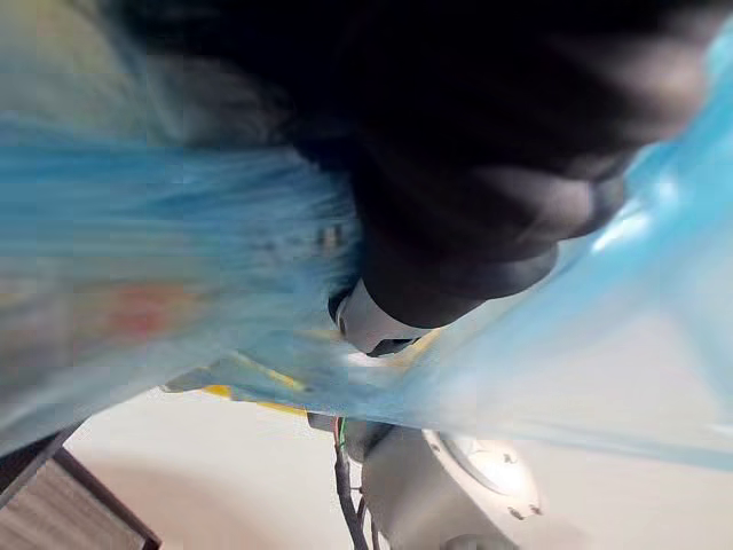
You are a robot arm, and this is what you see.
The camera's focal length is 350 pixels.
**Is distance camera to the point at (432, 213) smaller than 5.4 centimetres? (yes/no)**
no

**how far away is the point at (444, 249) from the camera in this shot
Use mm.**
roughly 84 millimetres

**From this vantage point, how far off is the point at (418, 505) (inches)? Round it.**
roughly 7 inches

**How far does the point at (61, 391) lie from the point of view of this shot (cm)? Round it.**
roughly 15 centimetres

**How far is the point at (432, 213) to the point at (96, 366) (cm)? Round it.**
roughly 15 centimetres

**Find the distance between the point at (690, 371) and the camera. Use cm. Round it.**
roughly 34 centimetres

